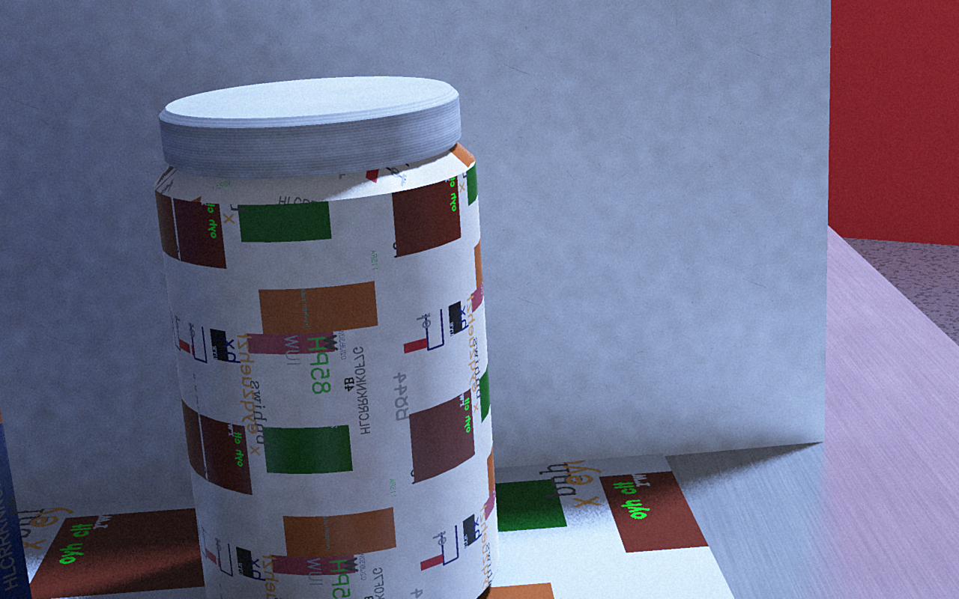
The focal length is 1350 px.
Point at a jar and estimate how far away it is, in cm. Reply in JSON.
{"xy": [330, 338], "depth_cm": 33.2}
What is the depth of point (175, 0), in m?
0.421
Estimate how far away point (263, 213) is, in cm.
32.4
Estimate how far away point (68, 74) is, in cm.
42.5
